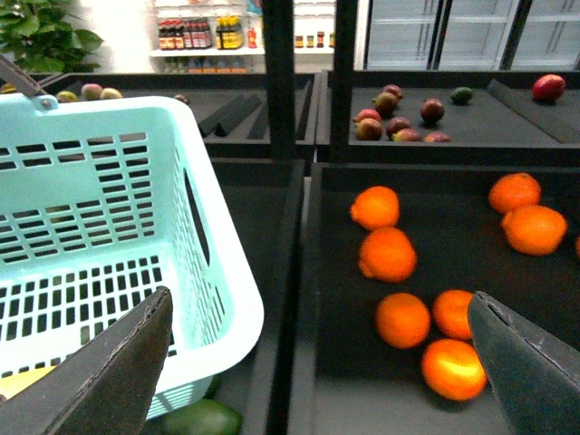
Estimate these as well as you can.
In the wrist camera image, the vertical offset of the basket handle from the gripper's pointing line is 3.0 centimetres up.
